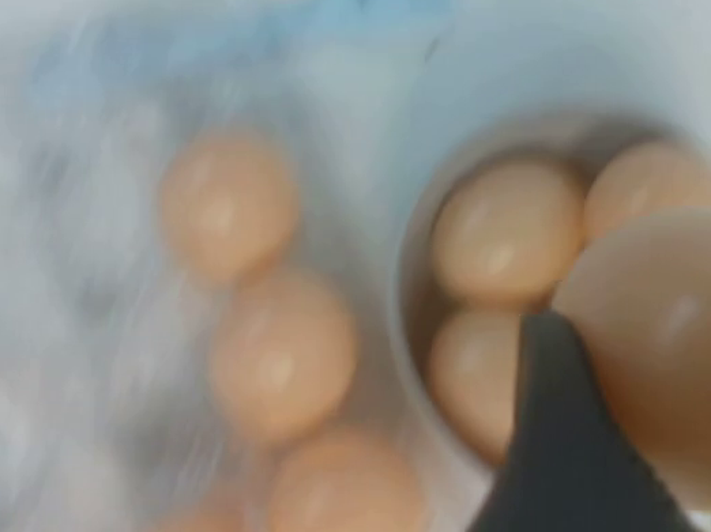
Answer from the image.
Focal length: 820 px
Input: What's the distance from my viewpoint to the egg at (283, 351)? Use a full sentence.
Output: The egg at (283, 351) lies at roughly 22.9 cm from the camera.
Input: How much jaw opening does the egg at (283, 351) require? Use a full sentence.
Output: The physical width of the egg at (283, 351) comes out to 4.6 cm.
